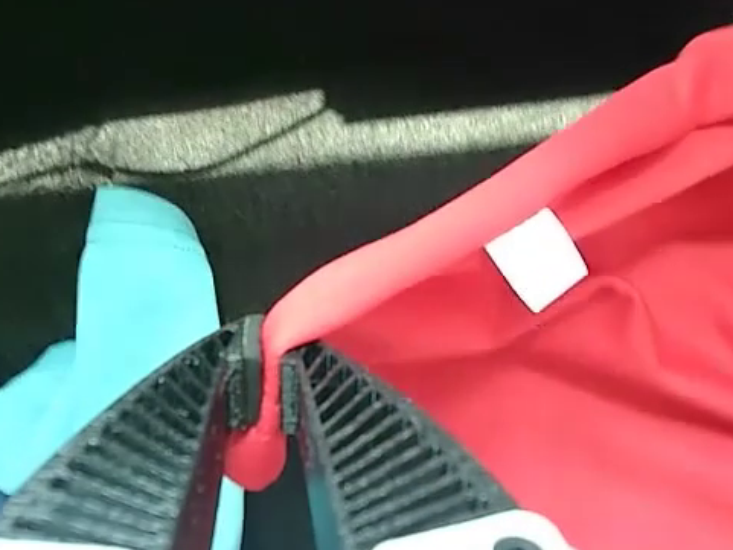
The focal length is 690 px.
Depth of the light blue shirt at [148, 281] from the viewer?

236 millimetres

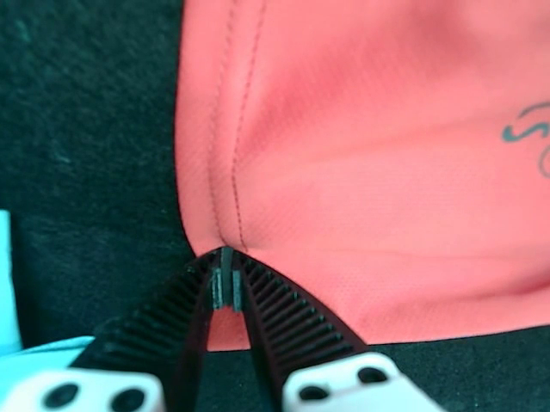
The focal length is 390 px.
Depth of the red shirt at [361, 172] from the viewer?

132 millimetres

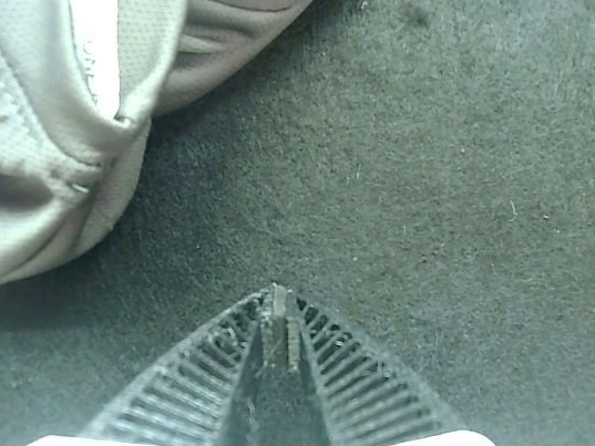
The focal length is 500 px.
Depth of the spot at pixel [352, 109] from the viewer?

140 millimetres

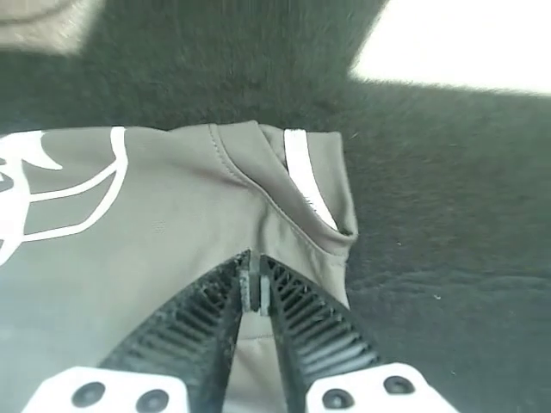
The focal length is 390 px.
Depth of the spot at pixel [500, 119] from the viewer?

212 millimetres

